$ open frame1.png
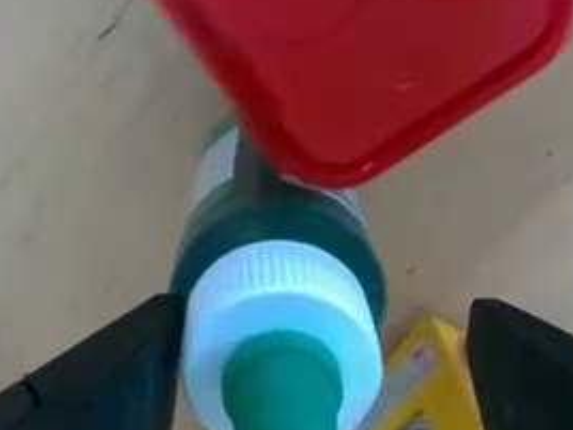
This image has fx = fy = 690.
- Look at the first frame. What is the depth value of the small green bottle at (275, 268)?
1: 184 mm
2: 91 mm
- 2: 91 mm
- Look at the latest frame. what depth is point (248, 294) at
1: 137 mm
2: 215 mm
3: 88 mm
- 3: 88 mm
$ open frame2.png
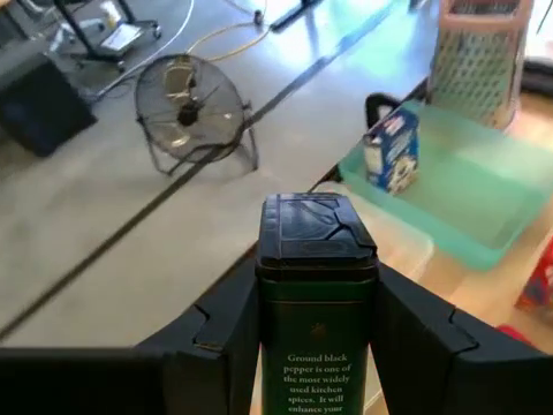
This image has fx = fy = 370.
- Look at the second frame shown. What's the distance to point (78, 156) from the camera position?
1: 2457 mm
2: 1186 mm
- 1: 2457 mm
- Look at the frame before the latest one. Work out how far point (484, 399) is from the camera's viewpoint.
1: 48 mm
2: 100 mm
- 2: 100 mm
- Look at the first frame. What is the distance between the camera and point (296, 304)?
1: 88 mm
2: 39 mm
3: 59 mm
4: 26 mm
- 1: 88 mm
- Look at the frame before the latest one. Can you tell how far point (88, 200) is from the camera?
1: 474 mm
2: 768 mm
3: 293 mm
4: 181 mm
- 4: 181 mm
